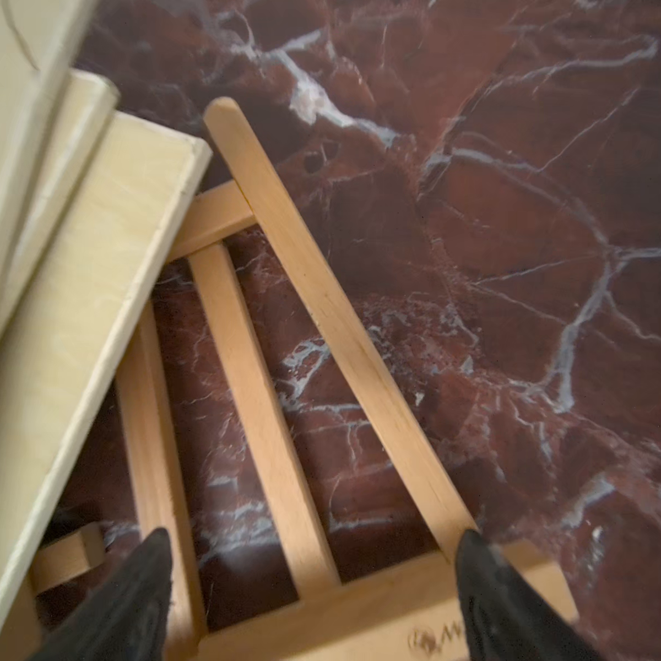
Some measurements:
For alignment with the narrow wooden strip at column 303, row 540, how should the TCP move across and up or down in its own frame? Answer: left by 5 millimetres / down by 68 millimetres
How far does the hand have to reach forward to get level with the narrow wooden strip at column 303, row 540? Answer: 50 millimetres
